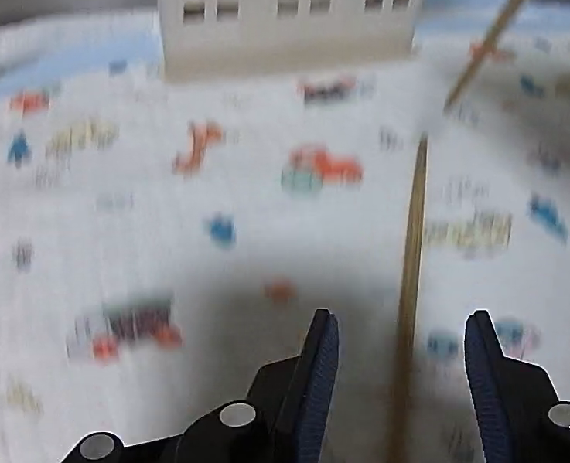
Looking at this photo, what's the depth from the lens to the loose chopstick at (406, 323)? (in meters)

~0.201 meters

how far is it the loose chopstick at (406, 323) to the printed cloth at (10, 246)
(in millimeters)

~206 millimeters

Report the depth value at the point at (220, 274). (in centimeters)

~21.8 centimeters

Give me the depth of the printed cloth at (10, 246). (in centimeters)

~22.7 centimeters

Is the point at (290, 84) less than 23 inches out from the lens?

Yes

